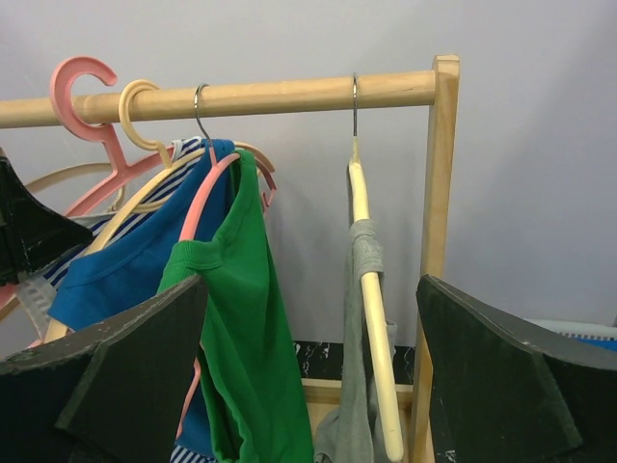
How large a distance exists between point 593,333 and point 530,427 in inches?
30.63

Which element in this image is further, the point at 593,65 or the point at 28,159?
the point at 28,159

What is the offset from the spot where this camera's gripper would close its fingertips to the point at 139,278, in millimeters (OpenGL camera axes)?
(-144, -16, -166)

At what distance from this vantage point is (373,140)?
1.989 feet

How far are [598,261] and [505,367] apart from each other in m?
0.731

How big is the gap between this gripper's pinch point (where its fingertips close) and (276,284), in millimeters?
377

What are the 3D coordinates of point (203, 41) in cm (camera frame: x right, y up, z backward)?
(-16.4, 29.4, -56.8)

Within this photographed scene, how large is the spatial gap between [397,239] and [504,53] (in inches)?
12.99

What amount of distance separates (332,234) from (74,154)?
0.503 meters

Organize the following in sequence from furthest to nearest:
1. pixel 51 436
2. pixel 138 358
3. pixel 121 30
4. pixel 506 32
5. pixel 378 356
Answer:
pixel 121 30 → pixel 506 32 → pixel 378 356 → pixel 138 358 → pixel 51 436

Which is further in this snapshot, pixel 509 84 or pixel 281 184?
pixel 281 184

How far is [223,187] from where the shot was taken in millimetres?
424

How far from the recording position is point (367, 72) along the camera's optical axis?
558 millimetres

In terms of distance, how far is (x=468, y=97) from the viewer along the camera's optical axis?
55.6cm

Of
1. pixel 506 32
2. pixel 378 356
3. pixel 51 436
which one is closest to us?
pixel 51 436

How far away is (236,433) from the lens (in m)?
0.345

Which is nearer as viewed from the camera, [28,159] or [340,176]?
[340,176]

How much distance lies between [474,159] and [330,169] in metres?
0.233

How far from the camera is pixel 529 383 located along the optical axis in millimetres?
72

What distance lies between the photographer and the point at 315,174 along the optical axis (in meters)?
0.648

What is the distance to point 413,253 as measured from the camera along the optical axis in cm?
69.6

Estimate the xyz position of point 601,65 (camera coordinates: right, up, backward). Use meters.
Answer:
(0.395, 0.233, -0.510)

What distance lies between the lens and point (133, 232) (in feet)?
1.056

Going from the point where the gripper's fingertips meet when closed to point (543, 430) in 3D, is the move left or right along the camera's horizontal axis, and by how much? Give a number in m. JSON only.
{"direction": "right", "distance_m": 0.044}

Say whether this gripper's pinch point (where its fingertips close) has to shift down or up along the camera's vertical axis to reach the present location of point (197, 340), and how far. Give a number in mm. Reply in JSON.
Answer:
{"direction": "down", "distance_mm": 20}

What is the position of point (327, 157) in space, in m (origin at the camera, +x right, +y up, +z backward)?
(0.025, 0.130, -0.632)

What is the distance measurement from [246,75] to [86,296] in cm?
42.7
